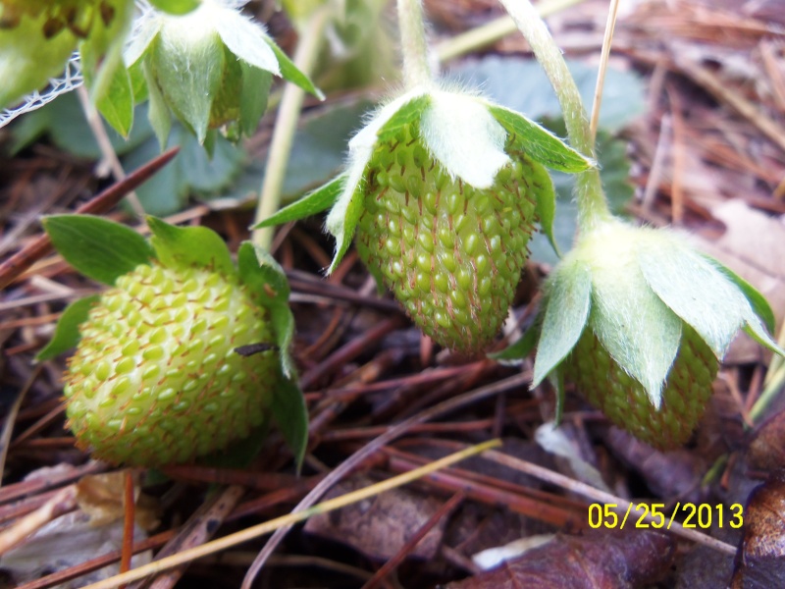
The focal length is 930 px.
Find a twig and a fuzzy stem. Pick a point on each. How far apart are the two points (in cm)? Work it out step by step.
Twig: pixel (601, 498), depth ≈ 9.4 cm
Fuzzy stem: pixel (287, 127), depth ≈ 11.5 cm
Offset across the image ≈ 5.4 cm
Depth offset = 11.5 − 9.4 = 2.1 cm
Distance = √(offset across the image² + depth offset²) = √(5.4² + 2.1²) = 5.8 cm
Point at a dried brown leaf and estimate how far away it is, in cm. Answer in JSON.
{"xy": [381, 521], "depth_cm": 9.6}
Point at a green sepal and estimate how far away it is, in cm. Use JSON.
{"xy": [634, 324], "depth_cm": 8.2}
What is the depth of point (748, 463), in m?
0.094
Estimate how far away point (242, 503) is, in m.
0.096
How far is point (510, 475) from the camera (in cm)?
10.1
